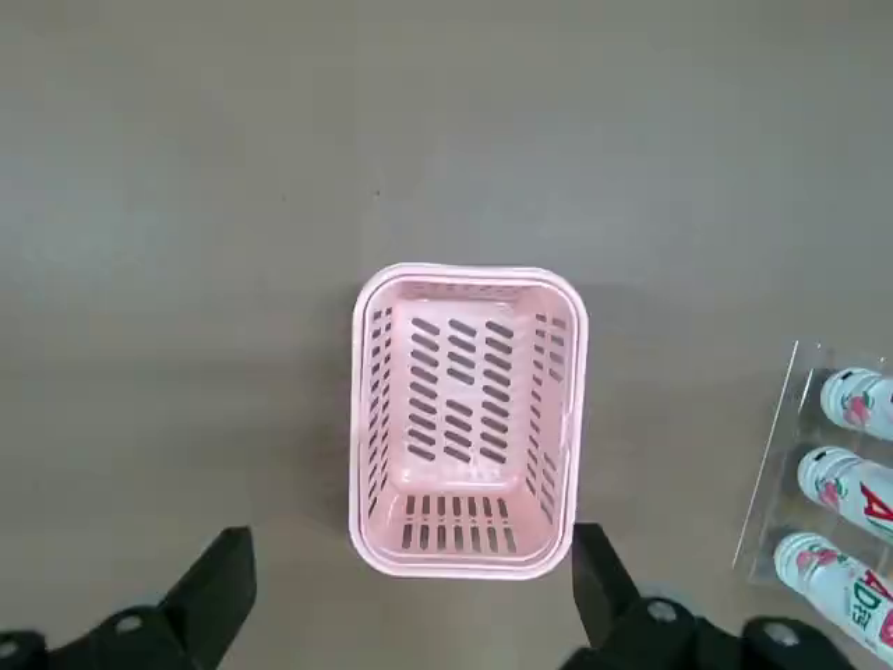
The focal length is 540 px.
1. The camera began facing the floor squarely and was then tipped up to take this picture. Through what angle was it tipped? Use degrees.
6 deg
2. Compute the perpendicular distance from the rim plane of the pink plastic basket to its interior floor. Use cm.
15 centimetres
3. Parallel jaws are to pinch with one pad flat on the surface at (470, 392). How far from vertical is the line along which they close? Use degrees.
1 deg
